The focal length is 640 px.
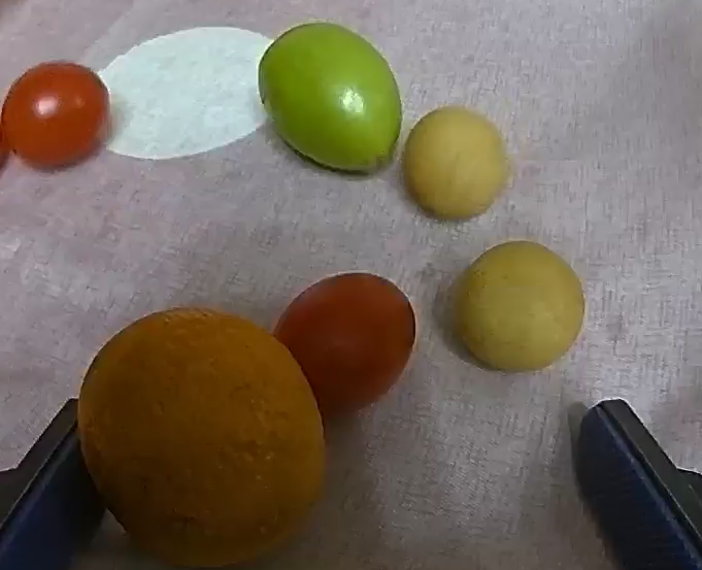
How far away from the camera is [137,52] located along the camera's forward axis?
20.4 centimetres

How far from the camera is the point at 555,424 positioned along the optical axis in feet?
0.38

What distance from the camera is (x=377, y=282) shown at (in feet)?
0.39

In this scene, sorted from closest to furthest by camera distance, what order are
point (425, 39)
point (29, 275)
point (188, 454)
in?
point (188, 454) → point (29, 275) → point (425, 39)

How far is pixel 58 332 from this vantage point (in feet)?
0.43

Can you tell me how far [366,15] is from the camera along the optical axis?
213 mm

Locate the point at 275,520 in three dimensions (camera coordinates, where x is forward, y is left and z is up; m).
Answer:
(0.087, 0.011, -0.034)

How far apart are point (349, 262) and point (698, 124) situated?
3.92 inches

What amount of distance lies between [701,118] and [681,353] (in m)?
0.07

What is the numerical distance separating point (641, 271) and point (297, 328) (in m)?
0.08

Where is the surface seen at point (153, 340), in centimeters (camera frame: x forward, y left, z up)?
(9.1, 2.9, -0.9)

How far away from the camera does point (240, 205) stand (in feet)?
0.52

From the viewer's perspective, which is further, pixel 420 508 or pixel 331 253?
pixel 331 253

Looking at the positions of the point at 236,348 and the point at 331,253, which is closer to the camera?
the point at 236,348

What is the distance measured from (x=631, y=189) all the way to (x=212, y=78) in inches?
5.16

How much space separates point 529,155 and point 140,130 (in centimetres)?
11.2

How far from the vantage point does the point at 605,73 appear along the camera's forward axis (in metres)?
0.18

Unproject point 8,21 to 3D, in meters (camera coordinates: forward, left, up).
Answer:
(0.210, 0.137, 0.102)

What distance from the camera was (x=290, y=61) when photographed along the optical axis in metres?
0.15

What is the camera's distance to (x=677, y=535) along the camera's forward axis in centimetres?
7.5

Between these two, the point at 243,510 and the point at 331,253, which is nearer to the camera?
the point at 243,510

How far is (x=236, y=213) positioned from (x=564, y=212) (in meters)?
0.08

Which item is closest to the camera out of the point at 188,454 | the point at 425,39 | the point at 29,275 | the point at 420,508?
the point at 188,454
